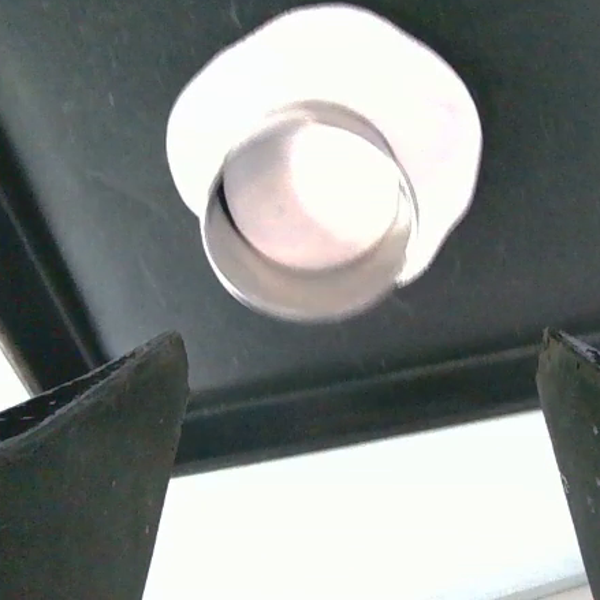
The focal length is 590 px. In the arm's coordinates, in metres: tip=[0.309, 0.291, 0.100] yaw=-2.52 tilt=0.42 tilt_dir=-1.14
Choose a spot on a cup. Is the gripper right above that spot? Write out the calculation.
Cup: pixel (312, 223)
Going straight down, the gripper lands at: (345, 221)
Error right in the image ≈ -0.013 m
Error up in the image ≈ -0.001 m
Image right, in the arm's axes = (cos(yaw), sin(yaw)) = (cos(-2.52), sin(-2.52)) = (-0.813, -0.582)
Image up, in the arm's axes = (-sin(yaw), cos(yaw)) = (0.582, -0.813)
Move = error right × image right + error up × image up = -0.013 × (-0.813, -0.582) + (-0.001) × (0.582, -0.813) = (0.010, 0.008) m
New position = tip + move = (0.309, 0.291) + (0.010, 0.008) = (0.319, 0.299) m
Distance to move = √(0.010² + 0.008²) = 0.013 m
Lined up (within 0.02 m)? 0.013 < 0.02, so yes
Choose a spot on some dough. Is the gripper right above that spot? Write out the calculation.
Dough: pixel (443, 115)
Going straight down, the gripper lands at: (345, 221)
Error right in the image ≈ 0.034 m
Error up in the image ≈ 0.039 m
Image right, in the arm's axes = (cos(yaw), sin(yaw)) = (cos(-2.52), sin(-2.52)) = (-0.813, -0.582)
Image up, in the arm's axes = (-sin(yaw), cos(yaw)) = (0.582, -0.813)
Move = error right × image right + error up × image up = 0.034 × (-0.813, -0.582) + 0.039 × (0.582, -0.813) = (-0.005, -0.051) m
New position = tip + move = (0.309, 0.291) + (-0.005, -0.051) = (0.304, 0.240) m
Distance to move = √((-0.005)² + (-0.051)²) = 0.051 m
Lined up (within 0.02 m)? 0.051 ≥ 0.02, so no
